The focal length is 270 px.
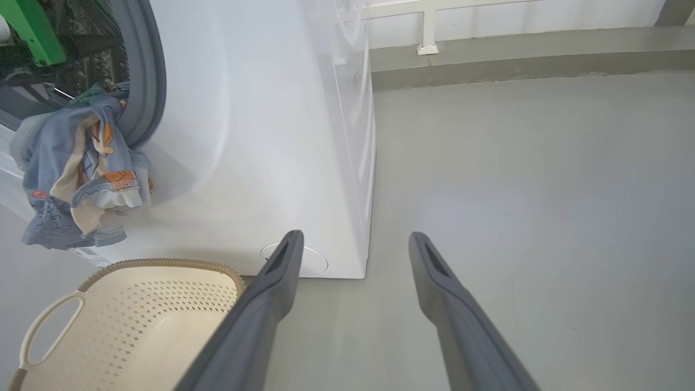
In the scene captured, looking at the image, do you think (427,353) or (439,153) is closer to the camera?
(427,353)

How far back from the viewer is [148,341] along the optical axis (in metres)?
0.417

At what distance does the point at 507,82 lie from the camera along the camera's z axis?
799mm

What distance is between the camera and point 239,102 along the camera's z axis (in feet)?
0.713

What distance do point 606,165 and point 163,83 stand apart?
0.751 meters

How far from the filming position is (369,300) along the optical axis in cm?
41.3

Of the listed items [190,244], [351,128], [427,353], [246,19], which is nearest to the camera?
[246,19]

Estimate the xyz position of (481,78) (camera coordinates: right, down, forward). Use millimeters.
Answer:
(405, -356, 794)

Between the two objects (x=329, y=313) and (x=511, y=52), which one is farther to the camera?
(x=511, y=52)

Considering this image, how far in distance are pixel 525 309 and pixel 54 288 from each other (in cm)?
88.9

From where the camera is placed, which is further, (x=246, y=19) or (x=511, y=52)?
(x=511, y=52)

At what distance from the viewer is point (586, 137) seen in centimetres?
58.7

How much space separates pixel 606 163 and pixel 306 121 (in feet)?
2.103

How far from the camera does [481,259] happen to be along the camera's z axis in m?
0.432

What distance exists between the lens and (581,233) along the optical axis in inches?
17.09

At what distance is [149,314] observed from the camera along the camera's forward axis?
42.5cm

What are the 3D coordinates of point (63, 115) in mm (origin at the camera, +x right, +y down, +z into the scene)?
(-266, -76, 234)

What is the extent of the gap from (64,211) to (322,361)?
350 millimetres

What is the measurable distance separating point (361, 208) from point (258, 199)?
0.451ft

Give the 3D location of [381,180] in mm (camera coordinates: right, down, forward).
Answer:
(76, -33, 586)

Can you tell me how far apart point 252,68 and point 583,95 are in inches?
35.17

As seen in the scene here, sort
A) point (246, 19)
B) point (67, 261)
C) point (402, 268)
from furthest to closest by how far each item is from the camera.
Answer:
point (67, 261) → point (402, 268) → point (246, 19)

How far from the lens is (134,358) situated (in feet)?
1.307
